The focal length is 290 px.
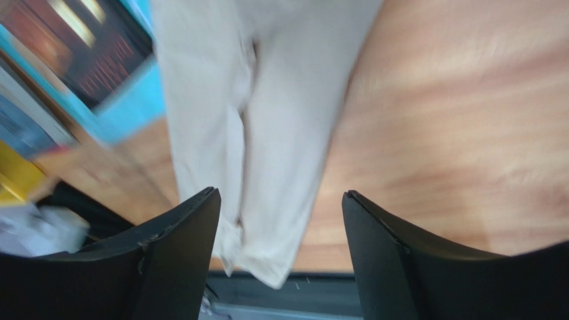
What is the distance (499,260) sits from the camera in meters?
0.043

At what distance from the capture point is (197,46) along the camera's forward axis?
0.884ft

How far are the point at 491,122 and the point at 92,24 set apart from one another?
0.376 meters

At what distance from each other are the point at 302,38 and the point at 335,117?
0.079 metres

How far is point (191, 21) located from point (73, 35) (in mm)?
138

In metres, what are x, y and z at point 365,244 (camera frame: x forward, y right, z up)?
(0.106, 0.031, -0.032)

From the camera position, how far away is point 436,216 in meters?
0.315

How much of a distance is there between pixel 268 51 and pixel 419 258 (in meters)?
0.223

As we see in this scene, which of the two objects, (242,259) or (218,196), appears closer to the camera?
(218,196)

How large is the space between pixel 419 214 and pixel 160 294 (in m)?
0.307

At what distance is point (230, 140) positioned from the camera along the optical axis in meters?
0.334

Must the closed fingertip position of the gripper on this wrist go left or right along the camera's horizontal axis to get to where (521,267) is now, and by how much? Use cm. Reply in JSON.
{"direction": "right", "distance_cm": 3.5}

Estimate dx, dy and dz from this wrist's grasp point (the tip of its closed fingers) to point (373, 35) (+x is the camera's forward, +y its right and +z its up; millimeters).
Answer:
(71, 72, 113)

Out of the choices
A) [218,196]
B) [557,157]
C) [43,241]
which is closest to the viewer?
[218,196]

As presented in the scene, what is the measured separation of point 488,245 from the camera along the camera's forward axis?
31.6 cm

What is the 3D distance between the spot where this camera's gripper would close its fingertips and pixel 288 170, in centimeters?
19.6

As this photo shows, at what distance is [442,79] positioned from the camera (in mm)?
224

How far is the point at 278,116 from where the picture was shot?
0.958ft

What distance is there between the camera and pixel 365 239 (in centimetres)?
10.6

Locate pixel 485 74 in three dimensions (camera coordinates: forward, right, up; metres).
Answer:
(0.212, 0.153, 0.063)

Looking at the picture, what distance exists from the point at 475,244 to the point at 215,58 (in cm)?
34.5

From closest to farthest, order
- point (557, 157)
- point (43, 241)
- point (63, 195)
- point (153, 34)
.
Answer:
point (557, 157), point (153, 34), point (43, 241), point (63, 195)

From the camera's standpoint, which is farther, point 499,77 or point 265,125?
point 265,125

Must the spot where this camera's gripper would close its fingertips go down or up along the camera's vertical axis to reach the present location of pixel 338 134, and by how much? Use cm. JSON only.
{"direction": "up", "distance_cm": 4.2}

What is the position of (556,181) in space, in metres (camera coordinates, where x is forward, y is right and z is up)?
(0.246, 0.239, -0.019)

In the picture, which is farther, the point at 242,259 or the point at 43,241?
the point at 242,259

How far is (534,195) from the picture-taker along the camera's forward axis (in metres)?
0.261
